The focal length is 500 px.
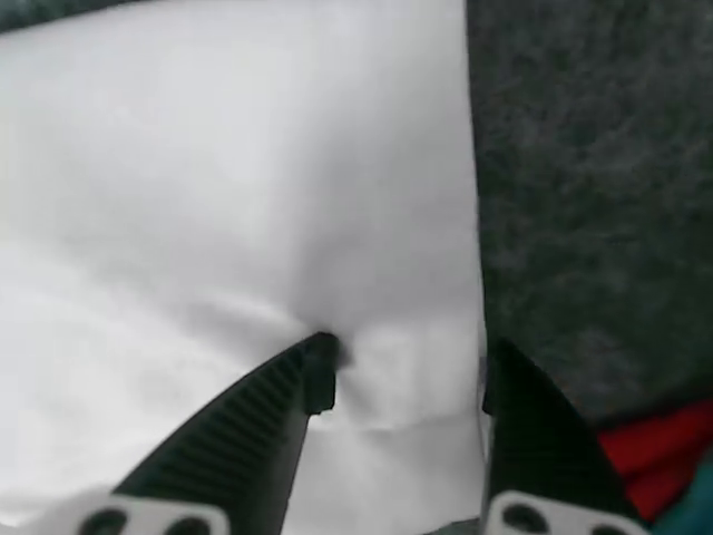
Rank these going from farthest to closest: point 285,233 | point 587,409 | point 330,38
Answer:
1. point 587,409
2. point 285,233
3. point 330,38

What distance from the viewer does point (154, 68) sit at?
0.297 ft

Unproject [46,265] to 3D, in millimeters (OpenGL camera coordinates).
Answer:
(-73, 1, -115)

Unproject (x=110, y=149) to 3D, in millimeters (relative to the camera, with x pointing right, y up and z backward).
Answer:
(-51, 23, -99)

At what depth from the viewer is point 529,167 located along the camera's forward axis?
0.316 feet

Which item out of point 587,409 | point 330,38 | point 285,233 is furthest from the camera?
point 587,409

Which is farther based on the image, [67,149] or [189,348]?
[189,348]

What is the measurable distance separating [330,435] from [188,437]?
0.161 ft

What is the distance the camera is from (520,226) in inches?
4.05

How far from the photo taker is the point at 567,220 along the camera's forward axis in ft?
0.333

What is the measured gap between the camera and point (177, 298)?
11.8 centimetres

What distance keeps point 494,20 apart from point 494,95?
0.039 feet

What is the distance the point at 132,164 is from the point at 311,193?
0.036 meters

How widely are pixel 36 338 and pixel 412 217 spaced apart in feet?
0.324

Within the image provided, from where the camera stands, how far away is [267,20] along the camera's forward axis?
0.281 ft

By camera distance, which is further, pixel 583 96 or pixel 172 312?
pixel 172 312

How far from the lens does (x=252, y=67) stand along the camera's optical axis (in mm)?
90

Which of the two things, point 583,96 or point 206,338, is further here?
point 206,338

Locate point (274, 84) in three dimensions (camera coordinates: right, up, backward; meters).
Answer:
(-0.017, 0.033, -0.091)

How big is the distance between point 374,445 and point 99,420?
77 mm

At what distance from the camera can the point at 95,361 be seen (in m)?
0.130

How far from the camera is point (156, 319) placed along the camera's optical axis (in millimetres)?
122
